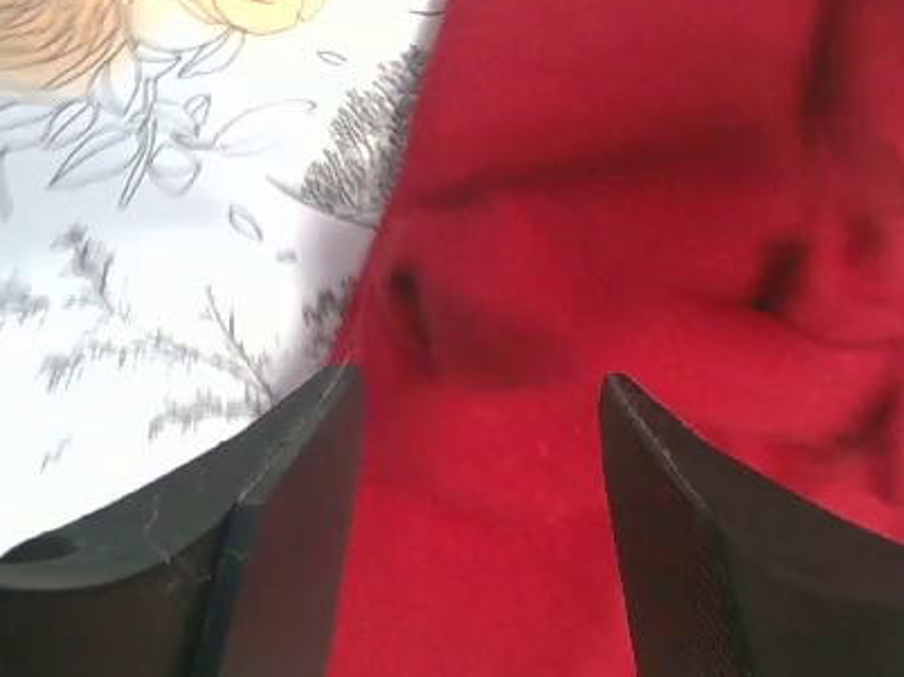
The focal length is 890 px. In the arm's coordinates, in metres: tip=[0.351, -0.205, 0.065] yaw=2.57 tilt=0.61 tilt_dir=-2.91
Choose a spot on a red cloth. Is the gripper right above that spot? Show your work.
Red cloth: pixel (826, 28)
Going straight down, the gripper lands at: (381, 284)
Offset right in the image: about 0.106 m
Offset up in the image: about 0.047 m
Image right, in the arm's axes = (cos(yaw), sin(yaw)) = (cos(2.57), sin(2.57)) = (-0.841, 0.541)
Image up, in the arm's axes = (-sin(yaw), cos(yaw)) = (-0.541, -0.841)
Move = offset right * image right + offset up * image up = 0.106 * (-0.841, 0.541) + 0.047 * (-0.541, -0.841) = (-0.115, 0.018) m
Goal = tip + move = (0.351, -0.205) + (-0.115, 0.018) = (0.236, -0.187) m
Length of the move = sqrt((-0.115)^2 + 0.018^2) = 0.116 m
Lined up (within 0.02 m)? 0.116 >= 0.02, so no
